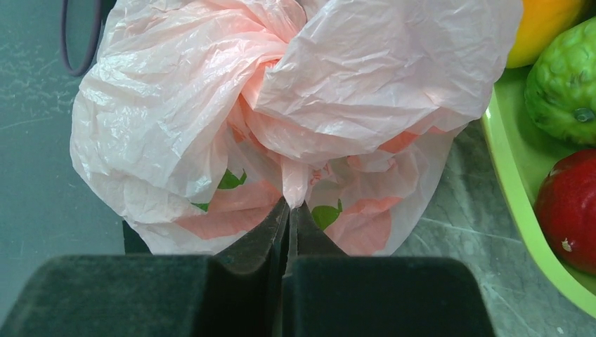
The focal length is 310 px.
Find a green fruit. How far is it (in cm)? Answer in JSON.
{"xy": [561, 77], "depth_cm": 16.1}
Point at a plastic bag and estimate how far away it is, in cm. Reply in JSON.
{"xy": [247, 104], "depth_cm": 11.0}
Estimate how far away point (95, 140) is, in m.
0.124
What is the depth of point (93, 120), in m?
0.121
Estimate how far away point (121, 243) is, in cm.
32.9
